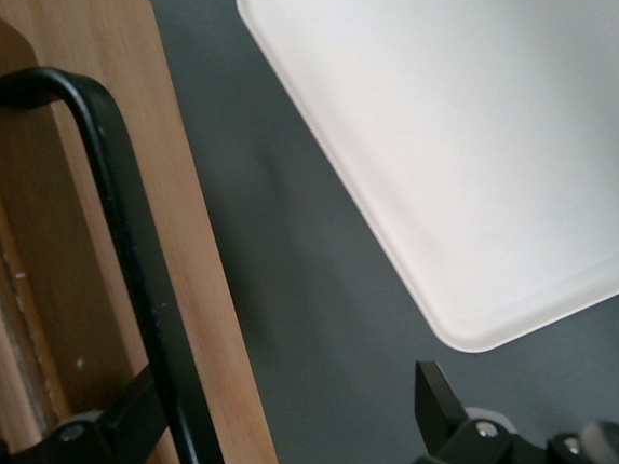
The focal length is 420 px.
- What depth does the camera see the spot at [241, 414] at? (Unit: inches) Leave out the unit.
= 7.8
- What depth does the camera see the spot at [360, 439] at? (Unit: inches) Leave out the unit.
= 16.3
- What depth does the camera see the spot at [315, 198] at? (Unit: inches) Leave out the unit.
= 14.9
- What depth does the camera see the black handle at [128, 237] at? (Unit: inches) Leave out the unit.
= 4.3
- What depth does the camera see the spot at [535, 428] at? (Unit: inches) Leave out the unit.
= 14.5
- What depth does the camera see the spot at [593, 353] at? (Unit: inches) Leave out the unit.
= 13.6
